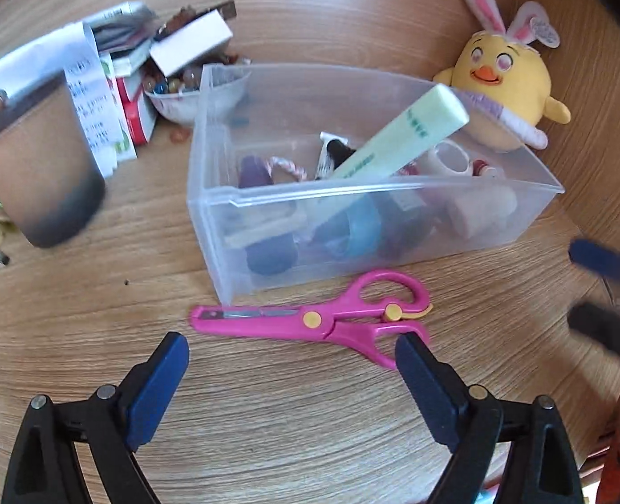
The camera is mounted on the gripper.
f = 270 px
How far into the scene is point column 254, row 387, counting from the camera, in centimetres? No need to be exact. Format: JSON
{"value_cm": 12}
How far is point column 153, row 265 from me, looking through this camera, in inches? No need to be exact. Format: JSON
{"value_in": 6}
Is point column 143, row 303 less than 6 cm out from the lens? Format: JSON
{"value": false}
